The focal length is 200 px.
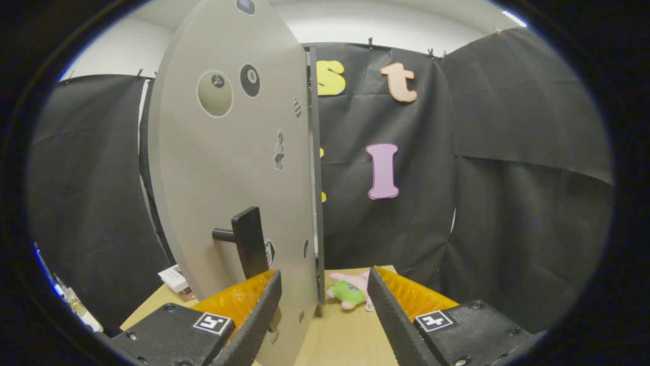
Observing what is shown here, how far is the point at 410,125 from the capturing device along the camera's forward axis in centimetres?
89.4

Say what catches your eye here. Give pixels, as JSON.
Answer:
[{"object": "grey cabinet door", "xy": [232, 172]}]

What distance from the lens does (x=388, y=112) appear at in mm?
904

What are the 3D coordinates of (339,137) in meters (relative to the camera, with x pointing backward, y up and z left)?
(-0.939, 0.250, -0.070)

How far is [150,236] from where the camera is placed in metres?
0.79

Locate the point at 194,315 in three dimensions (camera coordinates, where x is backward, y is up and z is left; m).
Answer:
(-0.057, -0.067, 0.059)

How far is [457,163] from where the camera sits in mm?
892

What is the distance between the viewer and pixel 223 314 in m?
0.07

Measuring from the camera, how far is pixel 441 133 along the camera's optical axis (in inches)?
35.08

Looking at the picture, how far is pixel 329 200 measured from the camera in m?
0.97

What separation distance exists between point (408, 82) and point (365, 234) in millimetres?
944

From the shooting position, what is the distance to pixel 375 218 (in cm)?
96.7

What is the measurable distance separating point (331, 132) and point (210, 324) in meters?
0.95

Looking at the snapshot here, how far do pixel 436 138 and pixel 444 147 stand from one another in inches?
2.60

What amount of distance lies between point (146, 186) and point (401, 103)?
1.45m
